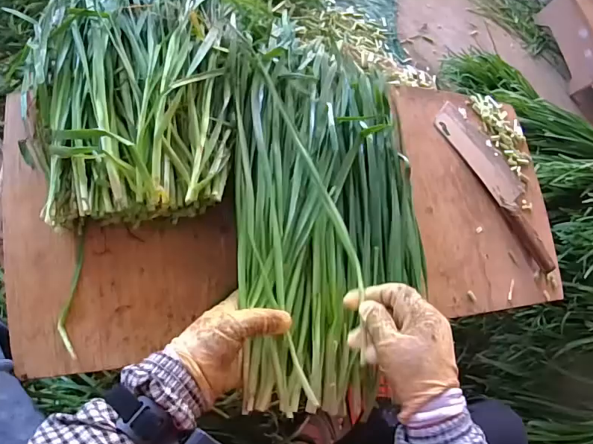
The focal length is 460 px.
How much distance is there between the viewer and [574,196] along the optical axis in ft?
2.76

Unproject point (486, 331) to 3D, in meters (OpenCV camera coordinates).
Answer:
(0.437, 0.224, 0.956)

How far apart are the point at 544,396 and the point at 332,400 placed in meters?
0.64

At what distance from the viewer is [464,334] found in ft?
3.23

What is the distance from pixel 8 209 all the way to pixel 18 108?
123mm

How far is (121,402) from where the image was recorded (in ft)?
1.04

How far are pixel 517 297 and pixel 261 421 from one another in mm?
440

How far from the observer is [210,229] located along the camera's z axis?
1.573 feet

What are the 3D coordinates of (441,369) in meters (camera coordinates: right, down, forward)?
(0.118, 0.110, 0.338)

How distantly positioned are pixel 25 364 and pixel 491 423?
1.608ft

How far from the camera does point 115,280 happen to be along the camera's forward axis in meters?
0.43

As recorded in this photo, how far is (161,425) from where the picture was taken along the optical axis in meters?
0.32

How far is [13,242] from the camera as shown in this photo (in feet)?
1.34

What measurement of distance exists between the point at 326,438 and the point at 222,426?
0.23 m

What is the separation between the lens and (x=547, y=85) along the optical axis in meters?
1.60

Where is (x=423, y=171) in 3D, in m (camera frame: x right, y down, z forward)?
(0.176, -0.075, 0.619)

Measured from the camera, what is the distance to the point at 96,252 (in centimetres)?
43.5
